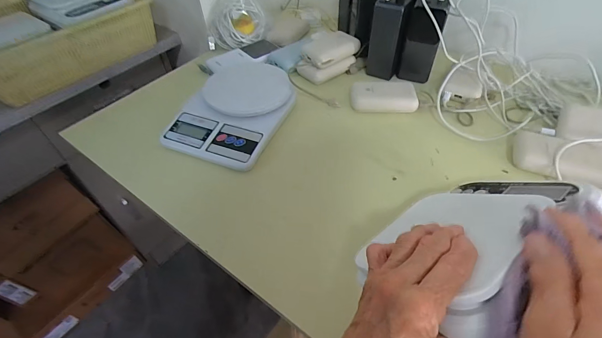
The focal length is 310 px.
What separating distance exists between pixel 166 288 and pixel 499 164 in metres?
1.071

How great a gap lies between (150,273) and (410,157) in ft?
3.519

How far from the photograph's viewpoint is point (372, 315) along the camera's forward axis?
21.1 cm

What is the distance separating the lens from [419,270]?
21.8cm

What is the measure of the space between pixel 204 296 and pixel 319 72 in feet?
2.897

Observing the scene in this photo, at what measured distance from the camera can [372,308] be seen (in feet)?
0.703

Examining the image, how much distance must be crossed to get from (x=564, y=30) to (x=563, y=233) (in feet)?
1.765

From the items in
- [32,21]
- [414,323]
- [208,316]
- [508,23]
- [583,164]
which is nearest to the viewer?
[414,323]

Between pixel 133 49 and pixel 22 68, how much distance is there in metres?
0.224

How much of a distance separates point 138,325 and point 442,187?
1062 mm

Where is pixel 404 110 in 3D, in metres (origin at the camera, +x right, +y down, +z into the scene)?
(0.166, -0.094, 0.506)

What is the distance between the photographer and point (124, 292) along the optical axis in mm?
1104

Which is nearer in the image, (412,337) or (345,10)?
(412,337)

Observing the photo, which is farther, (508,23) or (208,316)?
(208,316)

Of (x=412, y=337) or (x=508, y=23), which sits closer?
(x=412, y=337)

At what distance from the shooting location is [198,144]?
0.459 m

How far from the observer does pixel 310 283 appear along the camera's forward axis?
568mm

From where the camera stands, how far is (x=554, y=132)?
1.461ft

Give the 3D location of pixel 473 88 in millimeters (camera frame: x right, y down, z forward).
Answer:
(281, -131, 513)

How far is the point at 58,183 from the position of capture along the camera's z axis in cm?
86.6

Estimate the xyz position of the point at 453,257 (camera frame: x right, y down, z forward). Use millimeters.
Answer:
(106, 62, 219)

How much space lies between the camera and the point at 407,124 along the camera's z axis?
0.491 metres

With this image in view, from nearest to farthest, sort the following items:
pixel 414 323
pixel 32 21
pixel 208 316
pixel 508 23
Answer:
pixel 414 323, pixel 508 23, pixel 32 21, pixel 208 316
